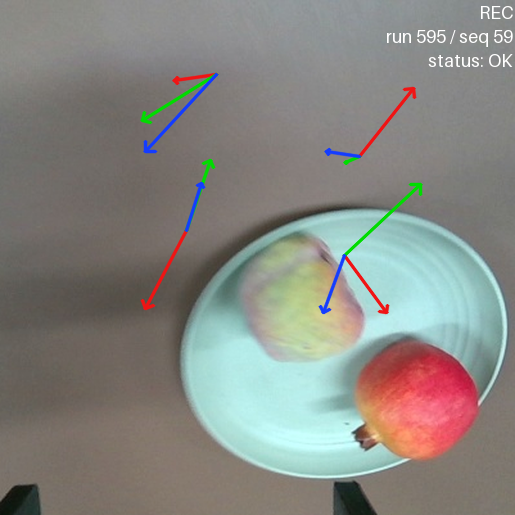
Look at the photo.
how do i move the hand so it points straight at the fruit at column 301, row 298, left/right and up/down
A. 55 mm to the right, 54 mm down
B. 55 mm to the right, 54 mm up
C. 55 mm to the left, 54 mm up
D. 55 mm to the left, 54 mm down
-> B. 55 mm to the right, 54 mm up
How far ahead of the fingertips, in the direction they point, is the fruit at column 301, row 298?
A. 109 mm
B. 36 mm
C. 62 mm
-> A. 109 mm
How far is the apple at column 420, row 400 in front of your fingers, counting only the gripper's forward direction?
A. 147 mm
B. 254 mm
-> A. 147 mm
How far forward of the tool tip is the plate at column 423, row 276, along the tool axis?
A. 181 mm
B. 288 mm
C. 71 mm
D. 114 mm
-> A. 181 mm
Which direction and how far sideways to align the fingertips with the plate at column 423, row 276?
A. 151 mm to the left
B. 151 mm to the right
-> B. 151 mm to the right
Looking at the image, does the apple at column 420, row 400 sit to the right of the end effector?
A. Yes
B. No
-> A. Yes
